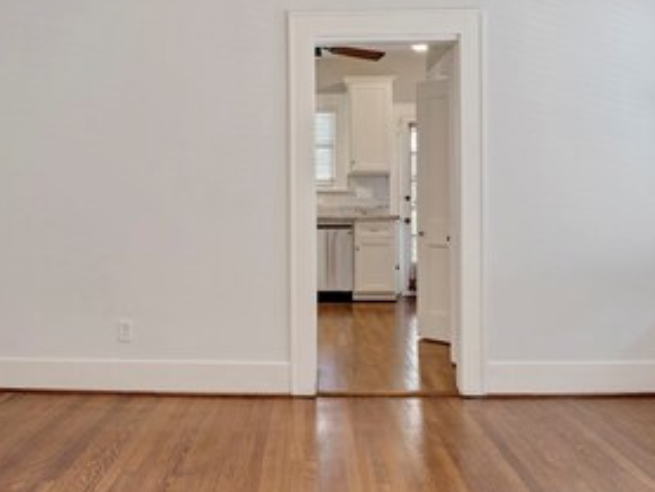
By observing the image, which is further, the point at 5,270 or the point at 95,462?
the point at 5,270

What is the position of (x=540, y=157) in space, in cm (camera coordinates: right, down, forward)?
(122, -53, 413)

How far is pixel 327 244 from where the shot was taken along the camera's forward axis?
775cm

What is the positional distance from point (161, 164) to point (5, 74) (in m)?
1.10

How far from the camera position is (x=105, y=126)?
4035 mm

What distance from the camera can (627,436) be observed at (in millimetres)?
3566

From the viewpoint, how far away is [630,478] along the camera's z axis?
3044 millimetres

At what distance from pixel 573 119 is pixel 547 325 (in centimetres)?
121

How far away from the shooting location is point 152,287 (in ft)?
13.5

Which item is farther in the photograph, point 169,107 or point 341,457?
point 169,107

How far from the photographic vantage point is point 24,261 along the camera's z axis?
409 cm

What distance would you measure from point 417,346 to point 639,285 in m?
1.75

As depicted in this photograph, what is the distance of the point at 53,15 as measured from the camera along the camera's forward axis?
3973 mm

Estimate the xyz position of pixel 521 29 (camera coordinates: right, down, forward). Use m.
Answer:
(1.12, -1.27, 4.07)

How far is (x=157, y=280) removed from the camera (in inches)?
162

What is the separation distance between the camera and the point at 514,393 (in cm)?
422

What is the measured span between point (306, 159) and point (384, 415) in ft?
4.85

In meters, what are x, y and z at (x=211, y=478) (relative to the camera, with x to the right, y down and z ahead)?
(-0.49, 0.95, 2.94)

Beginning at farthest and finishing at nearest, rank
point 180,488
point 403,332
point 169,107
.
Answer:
1. point 403,332
2. point 169,107
3. point 180,488

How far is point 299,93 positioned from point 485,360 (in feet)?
6.22

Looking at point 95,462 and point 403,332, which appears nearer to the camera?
point 95,462

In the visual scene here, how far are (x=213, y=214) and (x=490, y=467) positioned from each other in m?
2.02

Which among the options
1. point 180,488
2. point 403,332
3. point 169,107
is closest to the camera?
point 180,488
